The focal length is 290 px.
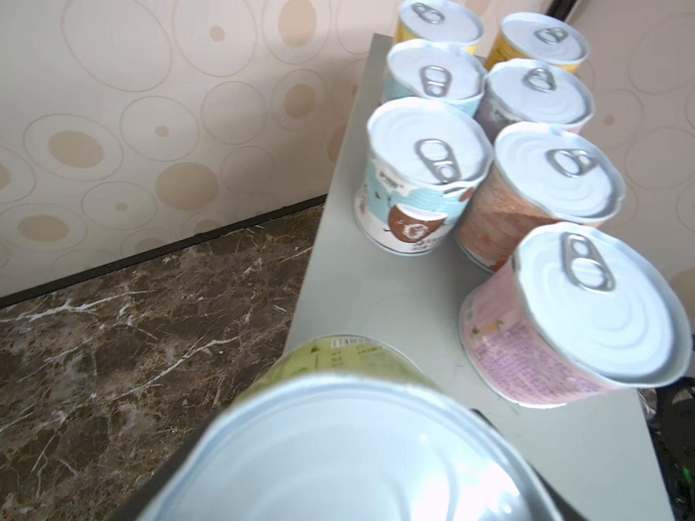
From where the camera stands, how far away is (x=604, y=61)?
0.569m

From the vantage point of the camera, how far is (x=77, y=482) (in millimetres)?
393

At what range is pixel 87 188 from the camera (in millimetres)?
452

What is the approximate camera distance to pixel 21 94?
0.336m

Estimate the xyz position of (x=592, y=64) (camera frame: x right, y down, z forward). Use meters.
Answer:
(0.487, -0.364, 0.586)

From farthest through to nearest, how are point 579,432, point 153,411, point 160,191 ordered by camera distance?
point 160,191
point 153,411
point 579,432

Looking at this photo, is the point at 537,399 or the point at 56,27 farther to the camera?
the point at 56,27

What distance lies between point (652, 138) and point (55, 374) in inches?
42.88

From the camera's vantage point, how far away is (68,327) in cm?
48.7

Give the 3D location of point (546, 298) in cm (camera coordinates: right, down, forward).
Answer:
(8.8, 1.6, 13.0)

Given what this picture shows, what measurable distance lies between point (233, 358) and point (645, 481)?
48.8cm

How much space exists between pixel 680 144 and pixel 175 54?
2.676 feet

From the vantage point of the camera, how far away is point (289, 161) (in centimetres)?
60.2

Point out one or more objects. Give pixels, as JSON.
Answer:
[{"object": "short green-labelled tin", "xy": [338, 429]}]

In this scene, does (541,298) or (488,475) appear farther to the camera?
(541,298)

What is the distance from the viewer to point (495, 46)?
26.1 cm

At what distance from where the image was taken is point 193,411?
0.448 meters

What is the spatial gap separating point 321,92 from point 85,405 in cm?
60.3
